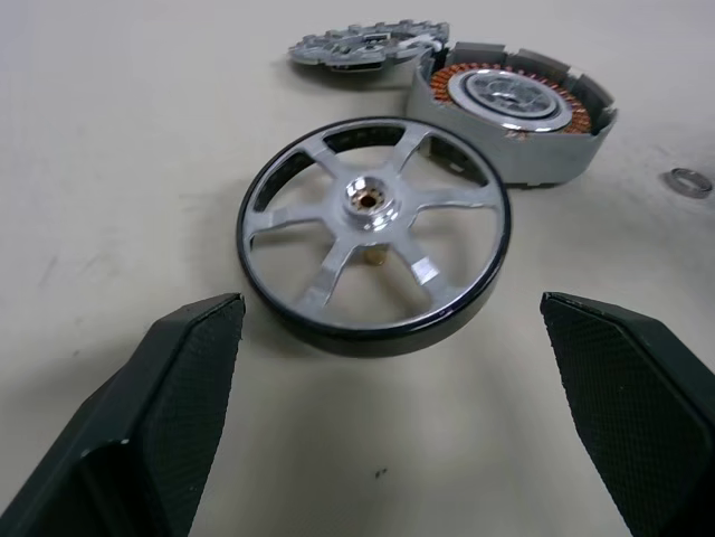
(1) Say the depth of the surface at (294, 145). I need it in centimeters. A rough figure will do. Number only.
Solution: 15
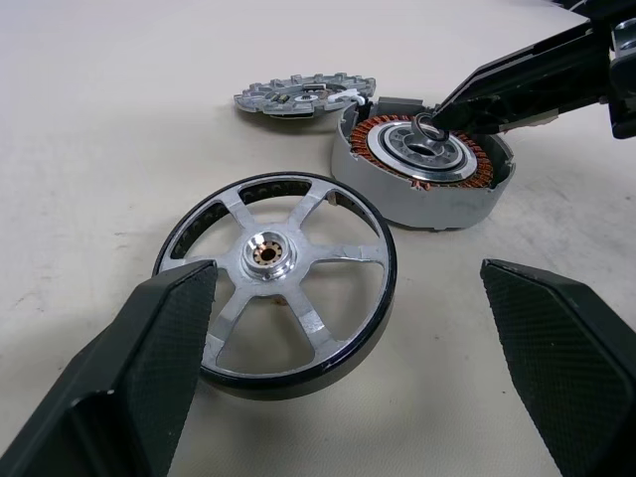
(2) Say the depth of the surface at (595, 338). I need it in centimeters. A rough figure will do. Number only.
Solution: 6
